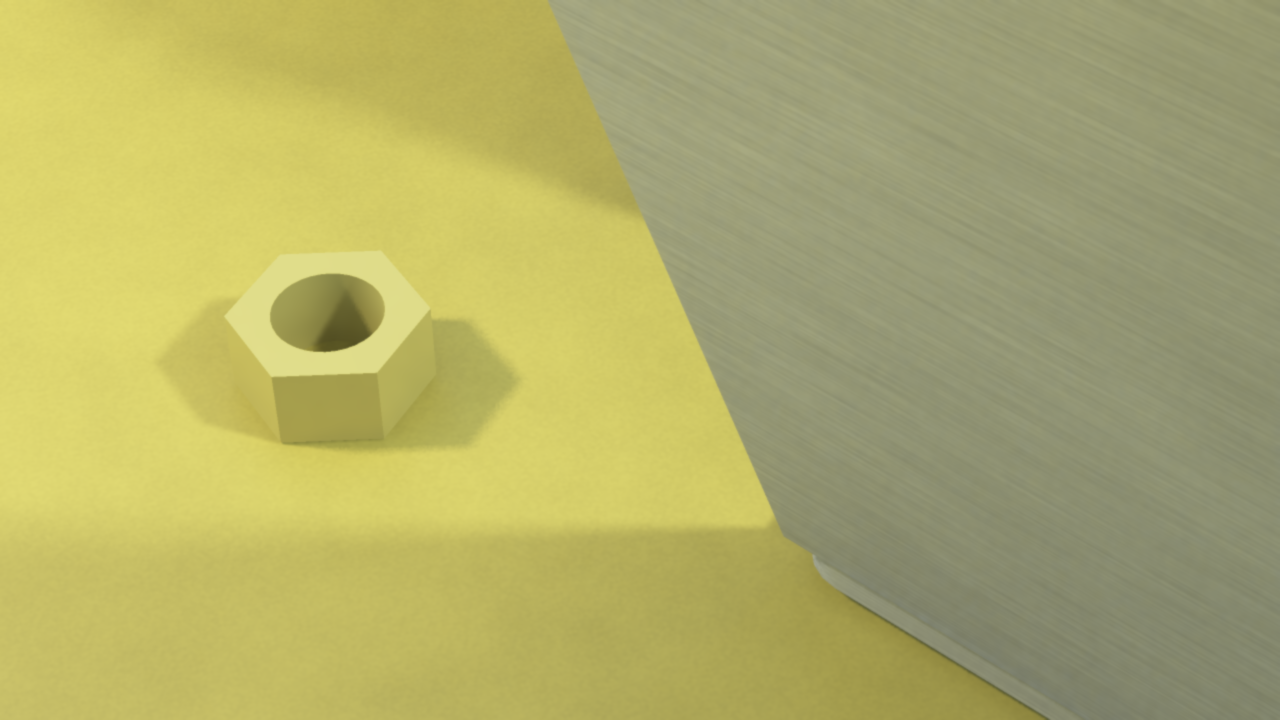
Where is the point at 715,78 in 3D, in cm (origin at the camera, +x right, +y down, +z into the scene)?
(0.7, -2.6, 25.9)

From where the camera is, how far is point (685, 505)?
387 millimetres

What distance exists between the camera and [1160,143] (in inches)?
8.33

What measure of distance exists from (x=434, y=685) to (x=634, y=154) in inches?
4.03

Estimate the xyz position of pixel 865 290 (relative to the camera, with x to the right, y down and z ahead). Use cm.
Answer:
(2.3, -0.7, 27.8)

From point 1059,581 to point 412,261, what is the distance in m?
0.14

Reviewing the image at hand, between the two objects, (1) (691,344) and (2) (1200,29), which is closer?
(2) (1200,29)

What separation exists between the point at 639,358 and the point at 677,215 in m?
0.11

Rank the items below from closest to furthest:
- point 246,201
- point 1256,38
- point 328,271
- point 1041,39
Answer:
point 1256,38 < point 1041,39 < point 328,271 < point 246,201

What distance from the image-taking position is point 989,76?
8.71 inches

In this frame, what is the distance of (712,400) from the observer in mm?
402

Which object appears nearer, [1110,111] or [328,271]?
[1110,111]

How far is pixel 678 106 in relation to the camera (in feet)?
0.89

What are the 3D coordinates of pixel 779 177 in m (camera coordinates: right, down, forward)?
(0.014, -0.018, 0.268)

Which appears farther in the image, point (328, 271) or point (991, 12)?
point (328, 271)

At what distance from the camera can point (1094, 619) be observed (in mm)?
315

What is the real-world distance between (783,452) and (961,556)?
0.03m

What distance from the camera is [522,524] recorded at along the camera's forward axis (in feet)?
1.26

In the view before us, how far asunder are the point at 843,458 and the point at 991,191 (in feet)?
0.30

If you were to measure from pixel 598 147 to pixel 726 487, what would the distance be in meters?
0.08

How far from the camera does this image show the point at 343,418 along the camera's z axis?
1.290ft

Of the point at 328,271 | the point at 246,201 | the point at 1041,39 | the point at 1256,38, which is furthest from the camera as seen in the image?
the point at 246,201

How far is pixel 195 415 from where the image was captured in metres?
0.40
